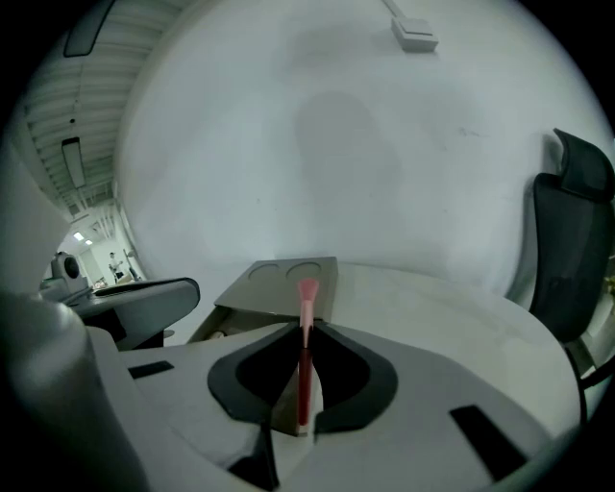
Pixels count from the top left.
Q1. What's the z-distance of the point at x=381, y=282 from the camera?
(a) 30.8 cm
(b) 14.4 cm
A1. (a)

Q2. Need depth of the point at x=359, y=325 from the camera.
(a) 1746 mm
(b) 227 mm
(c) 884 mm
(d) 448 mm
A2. (b)

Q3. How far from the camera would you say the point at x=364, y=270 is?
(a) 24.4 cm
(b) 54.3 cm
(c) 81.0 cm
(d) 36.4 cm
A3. (d)

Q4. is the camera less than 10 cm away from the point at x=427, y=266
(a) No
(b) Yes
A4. (a)

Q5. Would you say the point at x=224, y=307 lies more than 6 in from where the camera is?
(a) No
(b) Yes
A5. (b)

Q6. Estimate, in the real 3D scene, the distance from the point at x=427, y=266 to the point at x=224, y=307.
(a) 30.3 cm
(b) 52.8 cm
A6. (b)

